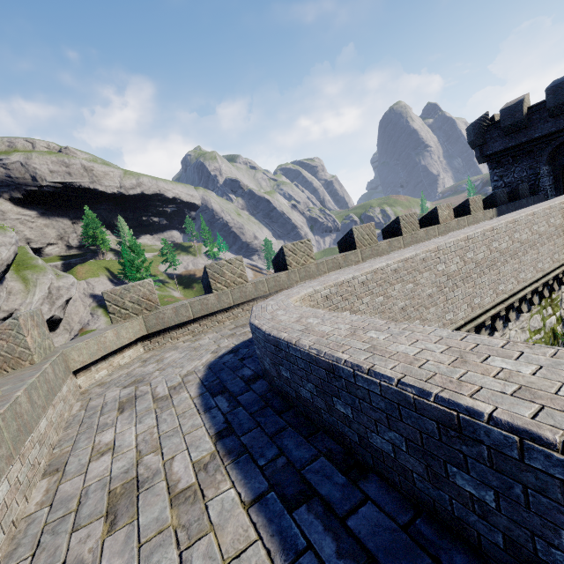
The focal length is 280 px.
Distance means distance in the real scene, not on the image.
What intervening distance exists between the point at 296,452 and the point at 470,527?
5.19 feet

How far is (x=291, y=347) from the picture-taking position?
3.22 m

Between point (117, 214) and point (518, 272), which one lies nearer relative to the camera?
point (518, 272)

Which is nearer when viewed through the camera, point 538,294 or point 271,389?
point 271,389

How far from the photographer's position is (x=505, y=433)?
1.37m

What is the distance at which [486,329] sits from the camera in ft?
33.3

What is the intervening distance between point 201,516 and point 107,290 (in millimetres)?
7230

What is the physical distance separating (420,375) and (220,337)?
6.61m

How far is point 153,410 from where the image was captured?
182 inches

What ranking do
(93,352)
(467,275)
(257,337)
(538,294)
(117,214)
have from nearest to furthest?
(257,337)
(93,352)
(467,275)
(538,294)
(117,214)

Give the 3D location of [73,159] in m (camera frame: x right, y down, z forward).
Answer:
(-48.55, -28.43, 65.69)

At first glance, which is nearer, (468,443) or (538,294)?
(468,443)

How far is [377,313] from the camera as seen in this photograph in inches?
273

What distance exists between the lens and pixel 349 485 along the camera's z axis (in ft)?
7.89

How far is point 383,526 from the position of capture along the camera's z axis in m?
2.02

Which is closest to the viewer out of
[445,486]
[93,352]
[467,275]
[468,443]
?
[468,443]

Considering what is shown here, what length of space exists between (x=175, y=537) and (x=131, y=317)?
7.02m

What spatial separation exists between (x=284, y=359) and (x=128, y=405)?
11.2ft

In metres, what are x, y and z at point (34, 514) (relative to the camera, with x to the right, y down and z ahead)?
(-2.60, 2.44, 2.97)

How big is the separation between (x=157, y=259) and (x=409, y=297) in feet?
267

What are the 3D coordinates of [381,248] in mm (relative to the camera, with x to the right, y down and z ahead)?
(4403, -1468, 12523)

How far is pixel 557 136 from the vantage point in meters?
18.6

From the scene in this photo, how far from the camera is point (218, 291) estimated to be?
375 inches
